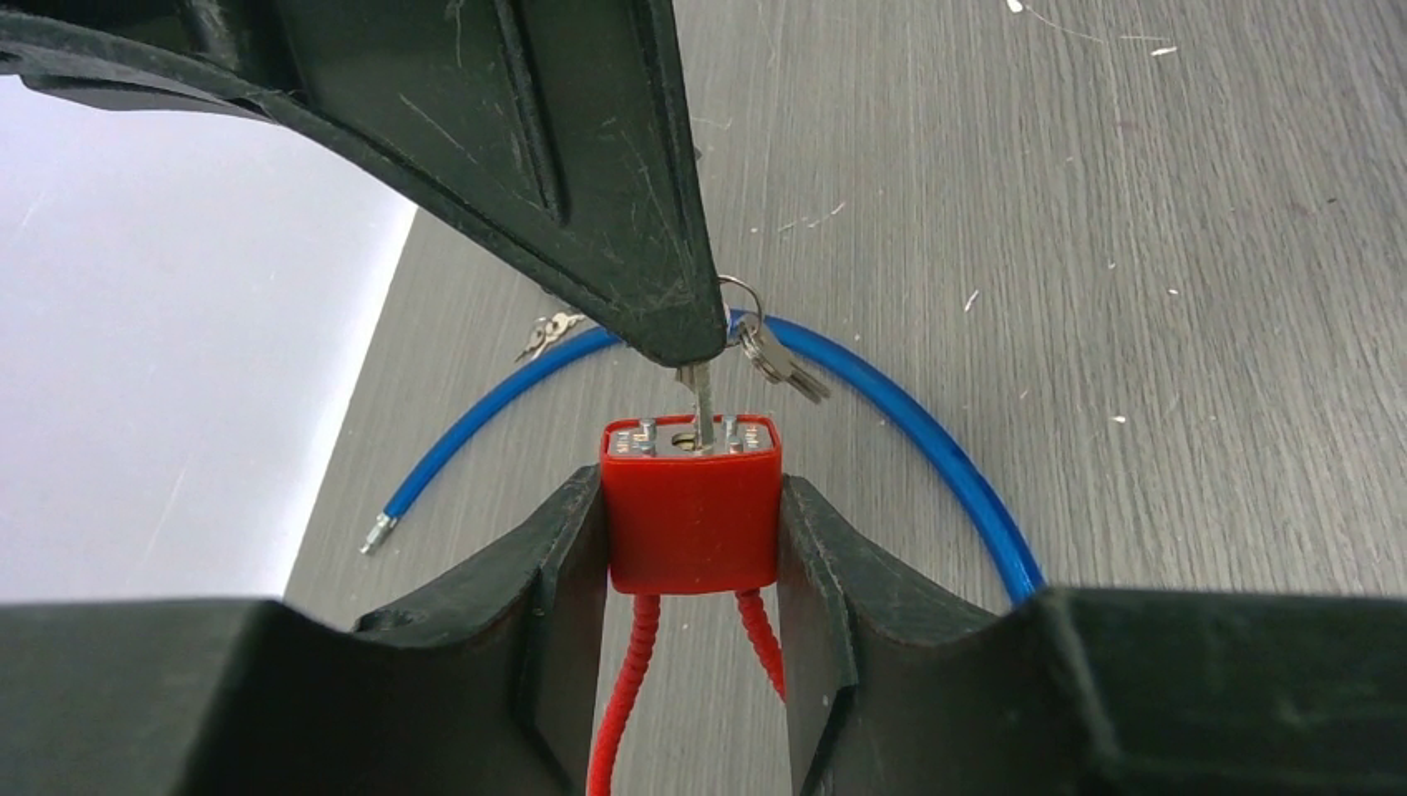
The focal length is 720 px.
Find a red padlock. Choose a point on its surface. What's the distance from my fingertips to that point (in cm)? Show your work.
Where the fingertips would meet: pixel (687, 488), depth ≈ 14.9 cm
Red padlock: pixel (691, 498), depth ≈ 13.0 cm
Forward = object depth − fingertip depth = 13.0 − 14.9 = -1.9 cm
Right of the fingertips ≈ 0.1 cm
Down from the fingertips ≈ -0.1 cm
Distance = √(forward² + right² + down²) = √((-1.9)² + 0.1² + (-0.1)²) = 1.9 cm
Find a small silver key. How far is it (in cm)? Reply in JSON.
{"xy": [764, 349], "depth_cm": 14.0}
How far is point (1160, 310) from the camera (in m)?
0.246
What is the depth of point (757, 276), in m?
0.374
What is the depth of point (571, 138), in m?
0.114
